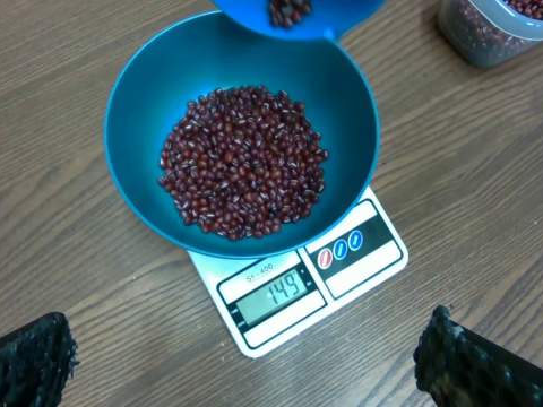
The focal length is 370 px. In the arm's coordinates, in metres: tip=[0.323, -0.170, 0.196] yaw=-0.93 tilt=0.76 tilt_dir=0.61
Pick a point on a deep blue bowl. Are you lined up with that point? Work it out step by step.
Deep blue bowl: at (207, 55)
Going straight down, the gripper lands at: (243, 324)
Gap right in the image ~ -0.029 m
Gap up in the image ~ 0.192 m
Image right, in the arm's axes = (cos(yaw), sin(yaw)) = (cos(-0.93), sin(-0.93)) = (0.598, -0.802)
Image up, in the arm's axes = (-sin(yaw), cos(yaw)) = (0.802, 0.598)
Move = gap right * image right + gap up * image up = -0.029 * (0.598, -0.802) + 0.192 * (0.802, 0.598) = (0.137, 0.138) m
New position = tip + move = (0.323, -0.170) + (0.137, 0.138) = (0.460, -0.032) m
Distance to move = sqrt(0.137**2 + 0.138**2) = 0.194 m
Lined up (within 0.02 m)? 0.194 >= 0.02, so no
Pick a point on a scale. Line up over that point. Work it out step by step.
Scale: at (275, 293)
Going straight down, the gripper lands at: (243, 324)
Gap right in the image ~ 0.025 m
Gap up in the image ~ 0.023 m
Image right, in the arm's axes = (cos(yaw), sin(yaw)) = (cos(-0.93), sin(-0.93)) = (0.598, -0.802)
Image up, in the arm's axes = (-sin(yaw), cos(yaw)) = (0.802, 0.598)
Move = gap right * image right + gap up * image up = 0.025 * (0.598, -0.802) + 0.023 * (0.802, 0.598) = (0.033, -0.006) m
New position = tip + move = (0.323, -0.170) + (0.033, -0.006) = (0.356, -0.176) m
Distance to move = sqrt(0.033**2 + (-0.006)**2) = 0.034 m
Lined up to begin with (within 0.02 m)? 0.034 >= 0.02, so no
